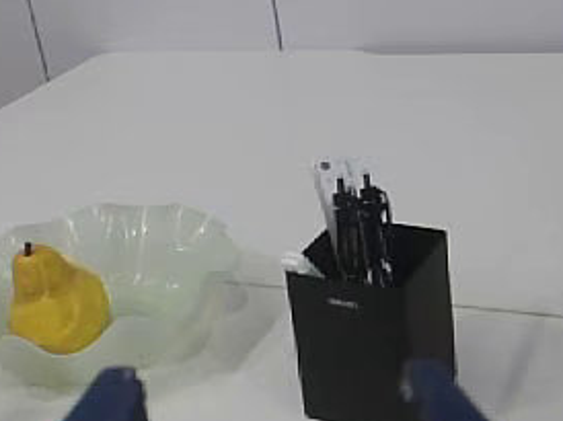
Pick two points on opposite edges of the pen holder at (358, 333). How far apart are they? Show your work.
Real size ≈ 9.4 cm
Opposite edges: (295, 339), (450, 321)
Size in the image = sqrt((450 - 295)^2 + (339 - 321)^2) = 156 px
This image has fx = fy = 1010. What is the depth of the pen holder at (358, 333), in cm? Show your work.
Distance = focal length * real size / size in the image = 1010 * 9.4 / 156 = 60.9 cm
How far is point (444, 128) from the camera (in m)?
1.029
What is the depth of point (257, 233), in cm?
86.7
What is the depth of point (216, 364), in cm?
68.7
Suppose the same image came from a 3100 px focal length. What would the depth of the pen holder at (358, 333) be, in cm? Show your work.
Distance = focal length * real size / size in the image = 3100 * 9.4 / 156 = 186.8 cm
